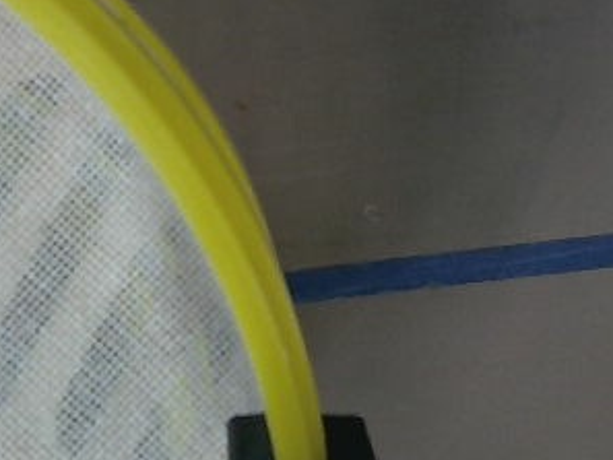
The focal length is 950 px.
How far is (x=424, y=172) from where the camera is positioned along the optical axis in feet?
0.922

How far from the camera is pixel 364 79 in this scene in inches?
10.78

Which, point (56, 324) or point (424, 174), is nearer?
point (56, 324)

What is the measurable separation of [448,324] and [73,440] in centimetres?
15.1

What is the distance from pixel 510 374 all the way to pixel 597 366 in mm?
26

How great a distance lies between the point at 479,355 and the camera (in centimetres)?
29.4

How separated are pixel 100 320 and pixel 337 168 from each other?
132 mm

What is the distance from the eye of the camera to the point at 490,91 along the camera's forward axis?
27.7 cm

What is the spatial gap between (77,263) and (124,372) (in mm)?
20

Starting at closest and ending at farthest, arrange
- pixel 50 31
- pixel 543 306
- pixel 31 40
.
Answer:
pixel 50 31 → pixel 31 40 → pixel 543 306

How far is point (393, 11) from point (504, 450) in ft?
0.446

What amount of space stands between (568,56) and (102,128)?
172 millimetres

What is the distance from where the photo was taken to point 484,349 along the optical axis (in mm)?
294

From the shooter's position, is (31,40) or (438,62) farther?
(438,62)

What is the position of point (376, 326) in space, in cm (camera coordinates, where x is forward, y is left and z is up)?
(29.0, -2.0, -2.8)

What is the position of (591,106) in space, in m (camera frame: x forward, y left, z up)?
(0.281, -0.082, 0.036)

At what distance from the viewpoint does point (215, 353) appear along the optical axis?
0.514 feet

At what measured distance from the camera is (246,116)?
27.3cm

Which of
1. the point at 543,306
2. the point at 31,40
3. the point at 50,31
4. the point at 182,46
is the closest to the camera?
the point at 50,31

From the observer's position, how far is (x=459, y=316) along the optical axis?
291 mm

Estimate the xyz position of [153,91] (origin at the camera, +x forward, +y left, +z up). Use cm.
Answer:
(12.1, 2.0, 1.8)

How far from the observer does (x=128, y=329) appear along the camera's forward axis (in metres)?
0.158
